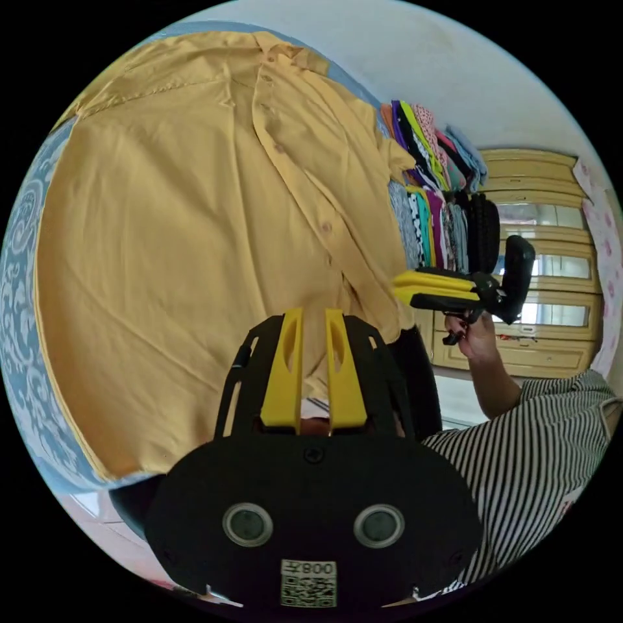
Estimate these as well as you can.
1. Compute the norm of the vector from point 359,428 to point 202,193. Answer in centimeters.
23.1 cm.
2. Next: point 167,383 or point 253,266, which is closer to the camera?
Point 167,383.
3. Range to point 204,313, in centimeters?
16.0 cm.
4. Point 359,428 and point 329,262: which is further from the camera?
Point 329,262.
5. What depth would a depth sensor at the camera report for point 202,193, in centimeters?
14.3 cm.
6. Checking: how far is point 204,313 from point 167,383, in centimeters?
7.9 cm.
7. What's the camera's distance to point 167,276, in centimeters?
13.3 cm.
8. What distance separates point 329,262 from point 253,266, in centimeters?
12.1 cm.
